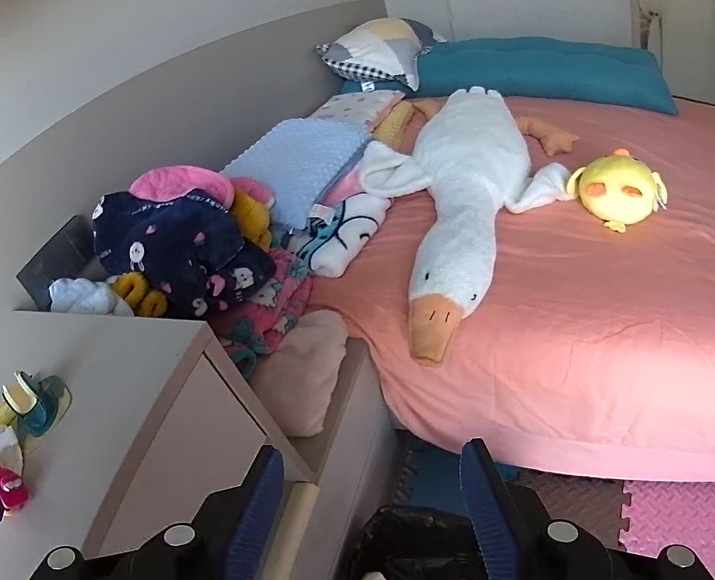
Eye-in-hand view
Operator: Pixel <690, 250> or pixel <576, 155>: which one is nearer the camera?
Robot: Pixel <690, 250>
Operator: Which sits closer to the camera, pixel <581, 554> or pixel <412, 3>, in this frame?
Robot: Pixel <581, 554>
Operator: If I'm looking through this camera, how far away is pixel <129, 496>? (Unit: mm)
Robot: Roughly 258 mm
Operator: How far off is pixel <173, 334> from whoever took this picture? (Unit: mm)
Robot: Roughly 356 mm
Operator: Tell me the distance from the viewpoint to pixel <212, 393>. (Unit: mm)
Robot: Roughly 367 mm
